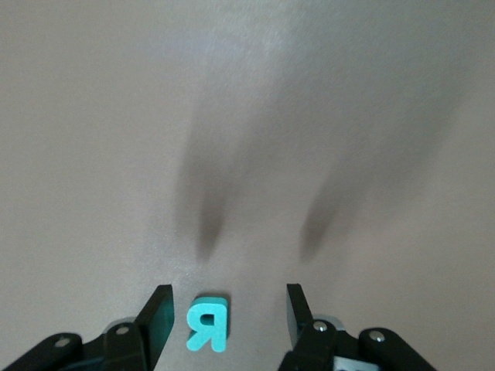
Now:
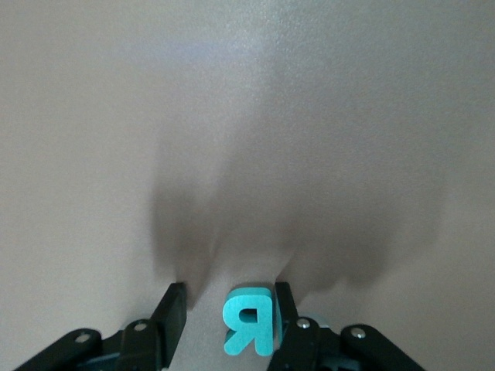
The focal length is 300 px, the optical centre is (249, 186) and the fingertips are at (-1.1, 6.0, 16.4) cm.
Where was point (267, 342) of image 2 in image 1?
[221, 341]
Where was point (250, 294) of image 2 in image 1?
[210, 303]
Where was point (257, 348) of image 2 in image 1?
[213, 345]
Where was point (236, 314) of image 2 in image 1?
[198, 318]
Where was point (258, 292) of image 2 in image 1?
[216, 301]
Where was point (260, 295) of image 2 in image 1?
[217, 304]
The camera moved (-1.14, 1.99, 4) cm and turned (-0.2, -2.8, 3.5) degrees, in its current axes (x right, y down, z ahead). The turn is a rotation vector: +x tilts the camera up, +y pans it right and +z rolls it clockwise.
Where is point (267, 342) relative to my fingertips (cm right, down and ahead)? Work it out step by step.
Same point in image 1: (221, 341)
Lens distortion: small
Corrected for the turn = (221, 341) rotated by (0.2, 2.8, -3.5) degrees = (245, 340)
Shift in x = 245 − 267 = -22 px
Pixels from centre = 245 − 249 = -4 px
Depth = (focal length × move right − pixels from centre × move ahead) ÷ shift = (300 × (-1.14) − (-4) × 4) ÷ (-22) = (-342 − (-16)) ÷ (-22) = -326 ÷ (-22) = 14.8 cm
Right of the camera = (x − centre x) × depth ÷ focal length = (267 − 249) × 14.8 ÷ 300 = 0.9 cm
Down from the camera = (y − centre y) × depth ÷ focal length = (342 − 186) × 14.8 ÷ 300 = 7.7 cm
From the fingertips = (right, down, depth) − fingertips = (0.9, 7.7, 14.8) − (-1.1, 6.0, 16.4) = (2.0, 1.7, -1.6) cm
Between the fingers? maybe
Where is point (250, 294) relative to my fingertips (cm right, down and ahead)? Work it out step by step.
Same point in image 1: (210, 303)
Lens distortion: small
Corrected for the turn = (210, 303) rotated by (0.2, 2.8, -3.5) degrees = (232, 303)
Shift in x = 232 − 250 = -18 px
Pixels from centre = 232 − 249 = -17 px
Depth = (focal length × move right − pixels from centre × move ahead) ÷ shift = (300 × (-1.14) − (-17) × 4) ÷ (-18) = (-342 − (-68)) ÷ (-18) = -274 ÷ (-18) = 15.2 cm
Right of the camera = (x − centre x) × depth ÷ focal length = (250 − 249) × 15.2 ÷ 300 = 0.1 cm
Down from the camera = (y − centre y) × depth ÷ focal length = (294 − 186) × 15.2 ÷ 300 = 5.5 cm
From the fingertips = (right, down, depth) − fingertips = (0.1, 5.5, 15.2) − (-1.1, 6.0, 16.4) = (1.2, -0.5, -1.2) cm
Between the fingers? yes
